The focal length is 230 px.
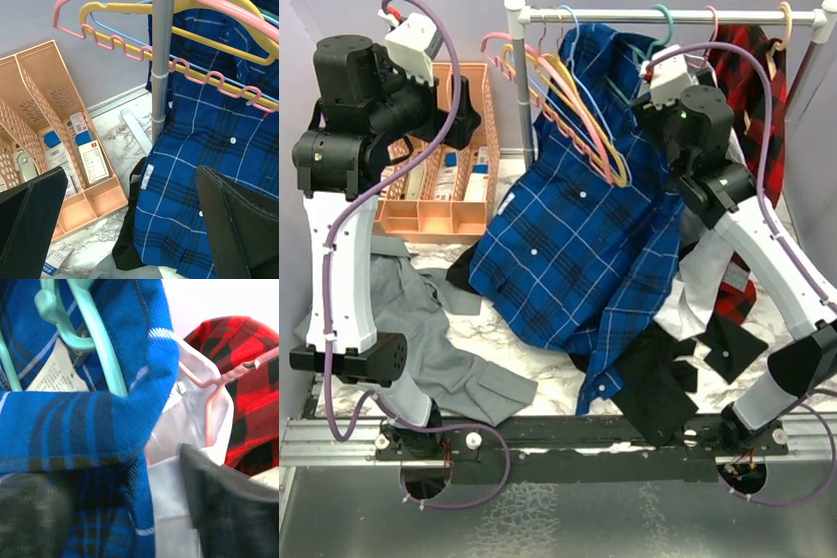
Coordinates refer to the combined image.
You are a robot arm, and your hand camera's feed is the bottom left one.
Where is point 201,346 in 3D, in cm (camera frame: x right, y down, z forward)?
(8.8, -10.2, 32.5)

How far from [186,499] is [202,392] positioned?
71mm

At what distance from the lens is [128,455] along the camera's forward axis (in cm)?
9.3

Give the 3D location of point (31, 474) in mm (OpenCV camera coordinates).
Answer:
(-43, 22, 90)

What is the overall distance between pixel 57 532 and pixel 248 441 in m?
0.164

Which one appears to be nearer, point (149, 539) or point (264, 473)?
point (149, 539)

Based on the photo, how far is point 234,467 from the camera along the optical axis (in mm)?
218

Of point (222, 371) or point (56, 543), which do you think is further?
point (222, 371)

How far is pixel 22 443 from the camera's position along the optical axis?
3.95 inches

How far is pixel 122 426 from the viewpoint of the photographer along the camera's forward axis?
0.093m

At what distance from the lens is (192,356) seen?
161 mm

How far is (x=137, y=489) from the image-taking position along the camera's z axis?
0.106 m

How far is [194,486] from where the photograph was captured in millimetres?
110

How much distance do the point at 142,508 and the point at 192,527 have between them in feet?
0.099

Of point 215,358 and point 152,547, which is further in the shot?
point 215,358

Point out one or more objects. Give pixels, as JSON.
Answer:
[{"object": "thin hanger", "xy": [99, 343]}]

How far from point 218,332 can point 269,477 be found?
192 mm

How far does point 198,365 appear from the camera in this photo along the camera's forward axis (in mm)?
159
